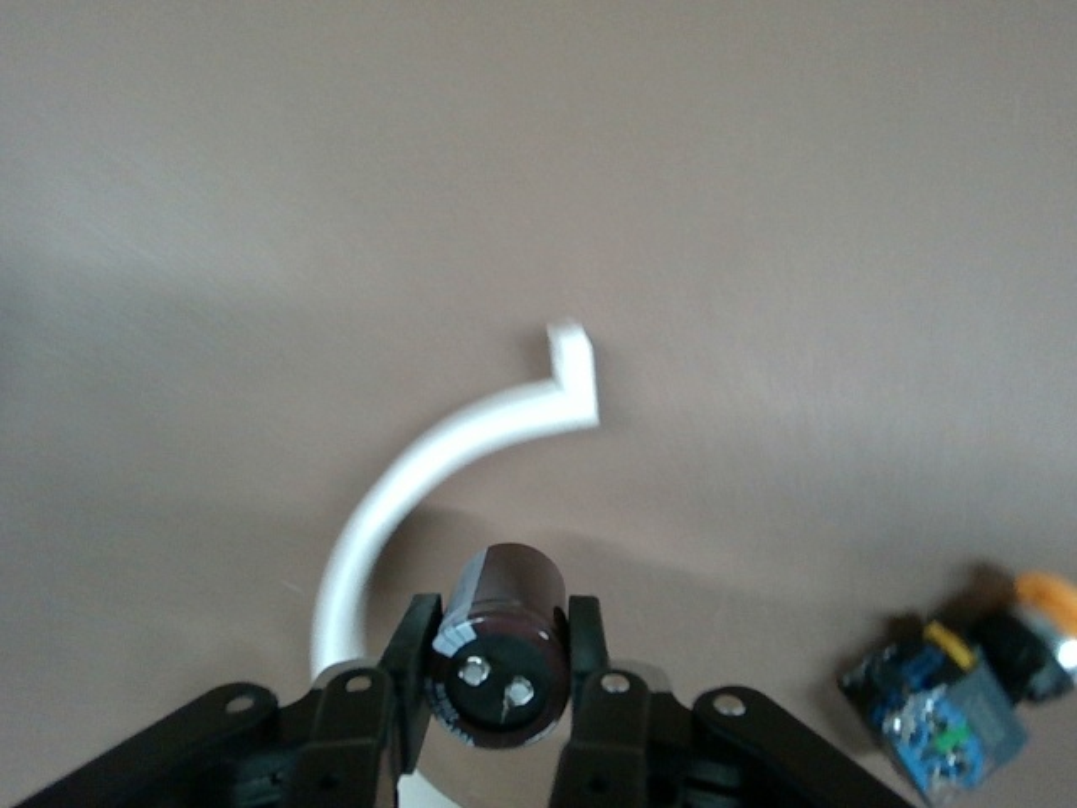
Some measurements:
the capacitor span across (cm):
2.7
